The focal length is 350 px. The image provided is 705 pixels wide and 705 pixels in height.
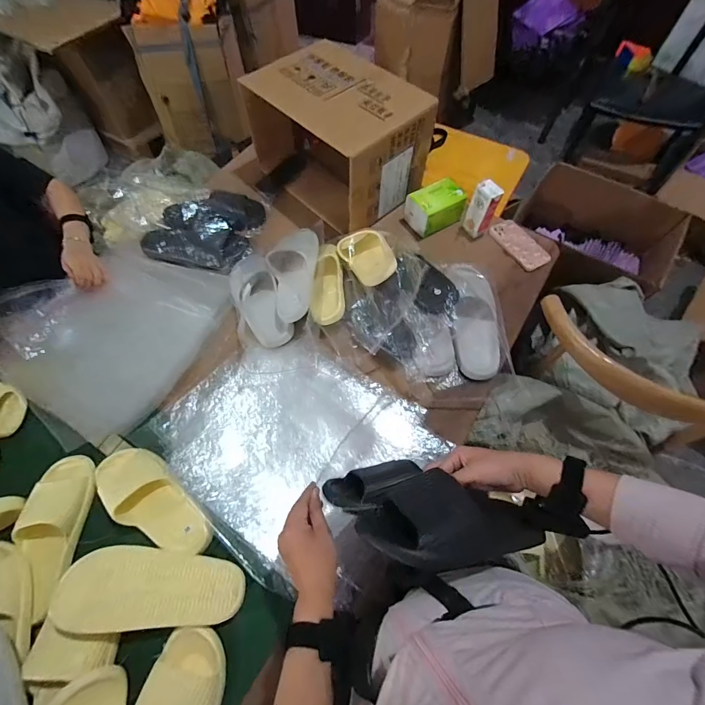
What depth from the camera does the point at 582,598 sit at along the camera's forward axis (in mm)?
618

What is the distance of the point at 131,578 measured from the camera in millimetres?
536

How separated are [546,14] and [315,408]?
2.054 meters

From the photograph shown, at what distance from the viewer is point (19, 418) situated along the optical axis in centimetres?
68.0

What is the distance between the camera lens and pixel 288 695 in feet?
1.067

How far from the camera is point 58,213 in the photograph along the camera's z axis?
845 mm

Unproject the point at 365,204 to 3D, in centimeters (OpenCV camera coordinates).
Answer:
(3.2, -35.3, 83.7)

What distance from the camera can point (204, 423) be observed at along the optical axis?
26.78 inches

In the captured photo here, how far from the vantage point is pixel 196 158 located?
1.207 m

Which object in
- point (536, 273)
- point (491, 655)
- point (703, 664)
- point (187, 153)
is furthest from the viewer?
point (187, 153)

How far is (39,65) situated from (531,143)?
2.337m

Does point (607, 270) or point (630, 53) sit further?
point (630, 53)

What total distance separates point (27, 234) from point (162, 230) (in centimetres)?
39.7

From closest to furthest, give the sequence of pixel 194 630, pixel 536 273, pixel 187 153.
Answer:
pixel 194 630
pixel 536 273
pixel 187 153

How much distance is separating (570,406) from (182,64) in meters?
1.792

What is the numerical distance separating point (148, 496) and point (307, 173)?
86.3 centimetres

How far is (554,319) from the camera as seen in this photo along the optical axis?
2.426ft

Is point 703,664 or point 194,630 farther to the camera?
point 194,630

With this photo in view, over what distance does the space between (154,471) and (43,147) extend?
5.850ft

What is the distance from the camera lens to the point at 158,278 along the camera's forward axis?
81.4 centimetres

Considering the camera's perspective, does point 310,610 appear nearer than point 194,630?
Yes

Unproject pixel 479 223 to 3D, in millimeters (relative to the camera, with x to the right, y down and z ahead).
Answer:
(310, -316, 859)

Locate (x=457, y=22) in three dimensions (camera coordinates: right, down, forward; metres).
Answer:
(0.448, -1.407, 1.495)
